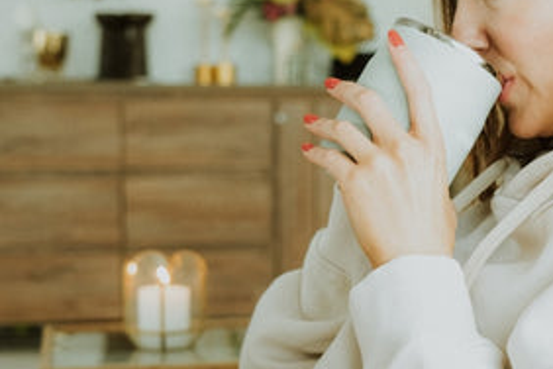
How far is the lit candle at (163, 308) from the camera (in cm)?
278.3
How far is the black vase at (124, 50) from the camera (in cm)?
527.7
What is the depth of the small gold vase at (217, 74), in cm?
539.8
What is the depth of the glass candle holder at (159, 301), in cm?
280.5
